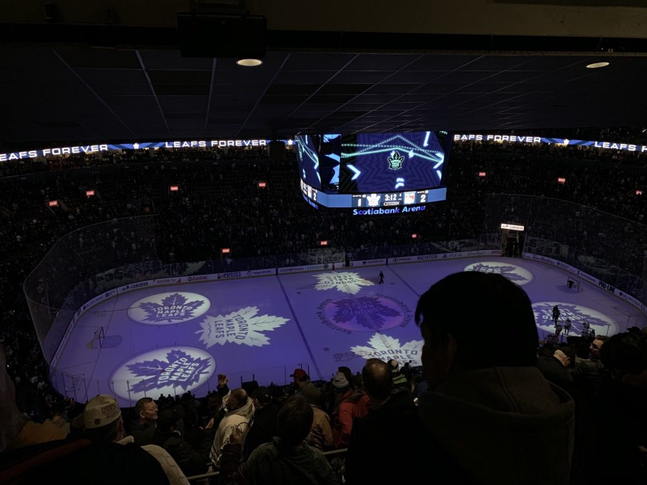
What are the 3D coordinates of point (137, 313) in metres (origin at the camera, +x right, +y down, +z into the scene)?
(-8.43, 3.22, 19.10)

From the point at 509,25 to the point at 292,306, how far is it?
17.4 m

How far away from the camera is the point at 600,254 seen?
70.9ft

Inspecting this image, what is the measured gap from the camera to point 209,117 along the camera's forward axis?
791cm

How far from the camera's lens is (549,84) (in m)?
6.05

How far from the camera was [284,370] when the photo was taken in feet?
46.3

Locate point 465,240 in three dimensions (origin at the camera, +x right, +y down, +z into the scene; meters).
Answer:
(9.28, -0.15, 27.50)

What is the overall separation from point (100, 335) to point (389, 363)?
13574 mm

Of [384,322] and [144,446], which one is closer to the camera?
[144,446]

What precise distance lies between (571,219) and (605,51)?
22738mm

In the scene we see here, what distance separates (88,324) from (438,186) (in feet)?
53.1

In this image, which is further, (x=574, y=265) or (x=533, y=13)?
(x=574, y=265)

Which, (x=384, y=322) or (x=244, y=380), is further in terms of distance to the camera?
(x=384, y=322)

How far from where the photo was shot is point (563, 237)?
24415 millimetres

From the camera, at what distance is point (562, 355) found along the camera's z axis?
6.01 metres

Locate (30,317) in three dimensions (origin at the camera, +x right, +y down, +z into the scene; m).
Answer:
(-9.92, 2.54, 14.30)

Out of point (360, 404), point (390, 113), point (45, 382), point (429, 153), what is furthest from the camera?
point (429, 153)

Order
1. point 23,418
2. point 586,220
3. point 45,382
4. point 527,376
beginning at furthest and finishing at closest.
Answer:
point 586,220
point 45,382
point 23,418
point 527,376

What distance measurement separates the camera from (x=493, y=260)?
2663cm

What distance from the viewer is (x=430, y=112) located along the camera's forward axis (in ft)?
29.4

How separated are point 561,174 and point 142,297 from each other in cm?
3432

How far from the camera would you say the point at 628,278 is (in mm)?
19482

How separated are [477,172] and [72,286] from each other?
3387cm
